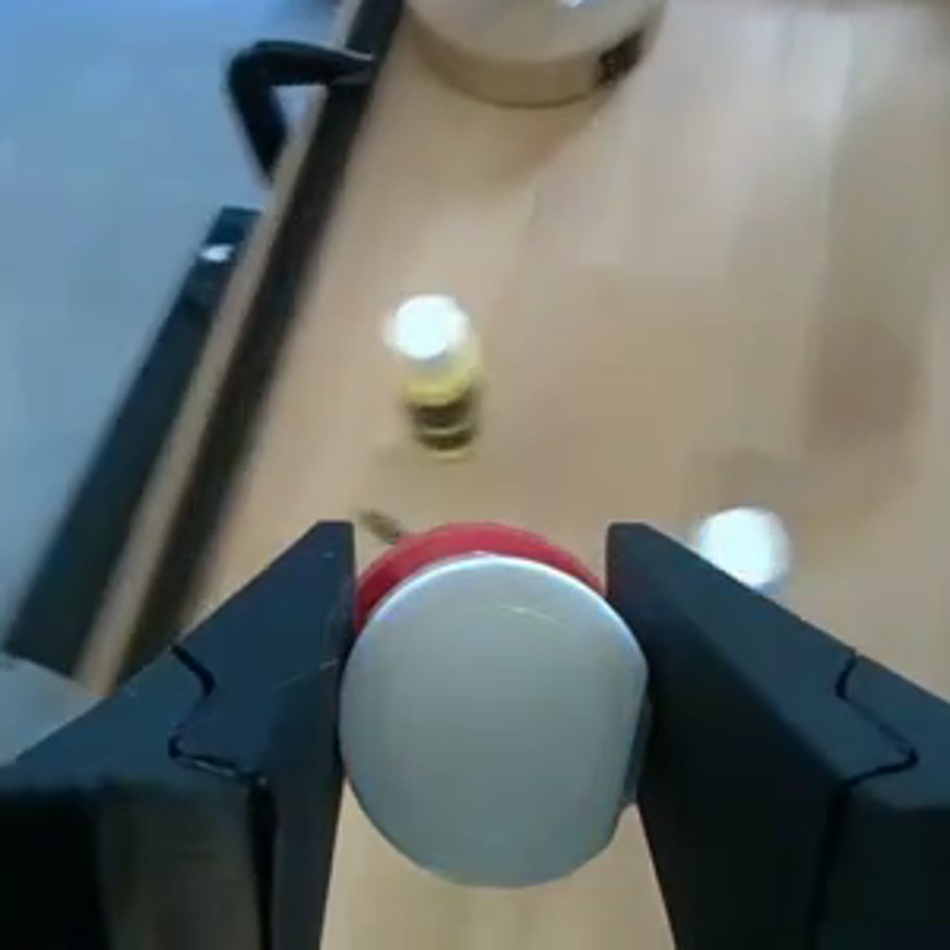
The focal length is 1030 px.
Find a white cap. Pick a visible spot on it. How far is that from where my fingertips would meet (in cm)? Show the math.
Where the fingertips would meet: pixel (474, 569), depth ≈ 11.0 cm
White cap: pixel (492, 676), depth ≈ 8.4 cm
Forward = object depth − fingertip depth = 8.4 − 11.0 = -2.6 cm
Right of the fingertips ≈ -0.1 cm
Down from the fingertips ≈ 0.4 cm
Distance = √(forward² + right² + down²) = √((-2.6)² + (-0.1)² + 0.4²) = 2.6 cm
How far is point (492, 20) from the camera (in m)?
0.530
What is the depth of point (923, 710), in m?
0.066
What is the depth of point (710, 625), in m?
0.079
